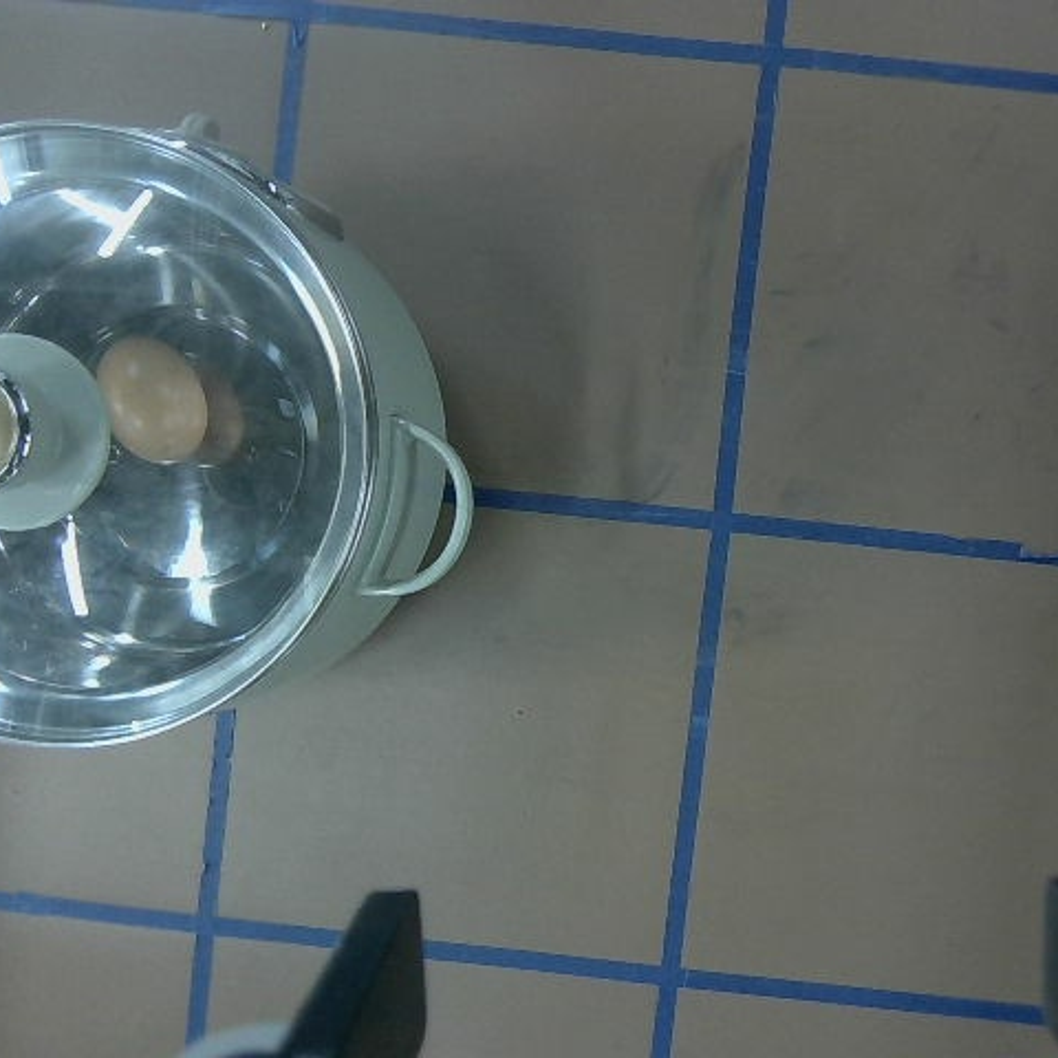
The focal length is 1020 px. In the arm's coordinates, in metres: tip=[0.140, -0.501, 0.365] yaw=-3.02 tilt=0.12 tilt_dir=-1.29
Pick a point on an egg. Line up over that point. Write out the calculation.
Egg: pixel (150, 386)
Where the gripper would land: (690, 660)
Offset right in the picture ≈ -0.236 m
Offset up in the picture ≈ 0.133 m
Picture right, in the arm's axes = (cos(yaw), sin(yaw)) = (cos(-3.02), sin(-3.02)) = (-0.993, -0.121)
Picture up, in the arm's axes = (-sin(yaw), cos(yaw)) = (0.121, -0.993)
Move = offset right × picture right + offset up × picture up = -0.236 × (-0.993, -0.121) + 0.133 × (0.121, -0.993) = (0.250, -0.104) m
New position = tip + move = (0.140, -0.501) + (0.250, -0.104) = (0.390, -0.605) m
Distance to move = √(0.250² + (-0.104)²) = 0.271 m
Lined up before the move (within 0.02 m)? 0.271 ≥ 0.02, so no
